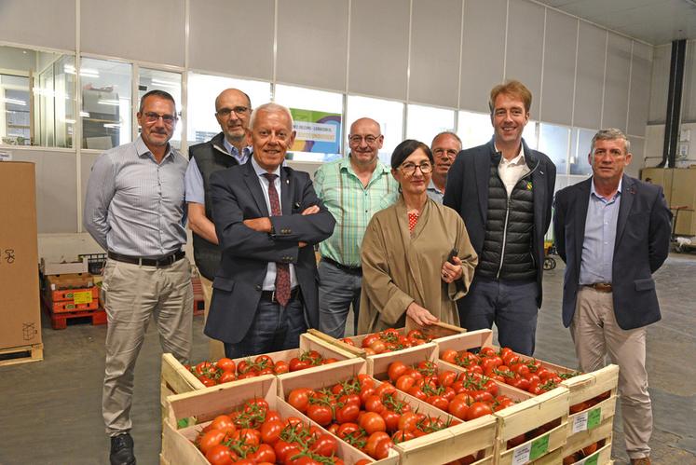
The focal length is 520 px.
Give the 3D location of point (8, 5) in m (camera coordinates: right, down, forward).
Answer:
(-3.49, -2.34, 5.33)

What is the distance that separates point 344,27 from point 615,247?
6282mm

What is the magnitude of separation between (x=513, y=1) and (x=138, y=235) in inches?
385

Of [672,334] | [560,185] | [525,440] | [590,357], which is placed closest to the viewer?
[525,440]

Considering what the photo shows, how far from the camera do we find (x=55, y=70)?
5727mm

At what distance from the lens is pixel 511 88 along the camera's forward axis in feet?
7.83

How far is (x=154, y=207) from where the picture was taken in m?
2.52

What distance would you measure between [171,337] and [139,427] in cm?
78

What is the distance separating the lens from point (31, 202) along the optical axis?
158 inches

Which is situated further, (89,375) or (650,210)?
(89,375)

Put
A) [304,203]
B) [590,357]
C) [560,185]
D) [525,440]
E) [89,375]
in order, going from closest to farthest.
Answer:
[525,440] < [304,203] < [590,357] < [89,375] < [560,185]

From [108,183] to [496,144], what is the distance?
6.23ft

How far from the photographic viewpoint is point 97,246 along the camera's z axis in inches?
239

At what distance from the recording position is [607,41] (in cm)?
1227

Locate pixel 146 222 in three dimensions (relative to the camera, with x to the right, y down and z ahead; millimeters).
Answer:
(-977, -50, 2514)

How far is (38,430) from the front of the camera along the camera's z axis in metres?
2.98

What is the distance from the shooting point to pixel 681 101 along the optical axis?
13.3m

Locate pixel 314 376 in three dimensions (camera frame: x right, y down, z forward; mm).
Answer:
(-107, 456, 1647)

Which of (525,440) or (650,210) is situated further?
(650,210)

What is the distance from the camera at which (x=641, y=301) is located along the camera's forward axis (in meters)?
2.46

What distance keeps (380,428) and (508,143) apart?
1.59m

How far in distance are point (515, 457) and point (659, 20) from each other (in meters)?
13.2

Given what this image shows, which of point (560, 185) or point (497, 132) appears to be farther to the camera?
point (560, 185)
